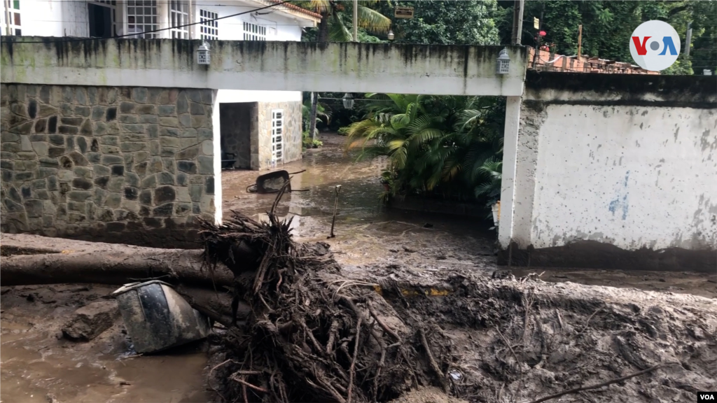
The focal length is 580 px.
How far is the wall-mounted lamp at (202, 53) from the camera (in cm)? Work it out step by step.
Endpoints: (203, 41), (203, 64)
Real span ≈ 35.2 cm
Span in the image = 64 − 41 = 23 px
Distance = focal length × real span ÷ span in the image = 580 × 35.2 ÷ 23 = 887.7 cm
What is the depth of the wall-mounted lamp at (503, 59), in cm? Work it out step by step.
Endpoints: (504, 48), (503, 74)
Real span ≈ 37.2 cm
Span in the image = √((504 − 503)² + (74 − 48)²) = 26 px
Distance = focal length × real span ÷ span in the image = 580 × 37.2 ÷ 26 = 829.8 cm
